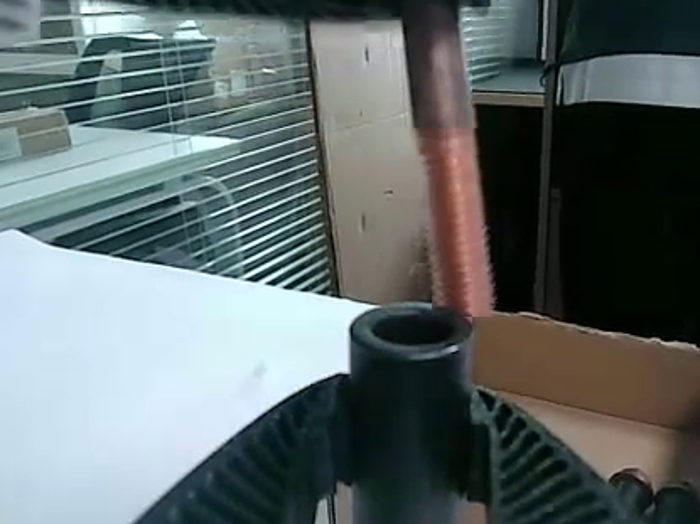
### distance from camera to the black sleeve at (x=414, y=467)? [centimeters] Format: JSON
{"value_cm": 13.1}

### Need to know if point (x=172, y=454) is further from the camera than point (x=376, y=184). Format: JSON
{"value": false}

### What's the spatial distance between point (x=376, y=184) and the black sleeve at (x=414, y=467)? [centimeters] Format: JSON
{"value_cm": 117.3}

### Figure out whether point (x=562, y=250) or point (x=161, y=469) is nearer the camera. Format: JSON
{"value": "point (x=161, y=469)"}

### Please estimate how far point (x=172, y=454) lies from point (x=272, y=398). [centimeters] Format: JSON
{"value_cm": 6.8}

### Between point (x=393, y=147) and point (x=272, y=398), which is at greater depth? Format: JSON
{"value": "point (x=393, y=147)"}

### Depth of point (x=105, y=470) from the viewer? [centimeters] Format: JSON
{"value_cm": 39.7}

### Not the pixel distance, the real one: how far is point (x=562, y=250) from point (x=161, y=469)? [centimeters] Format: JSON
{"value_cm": 72.7}

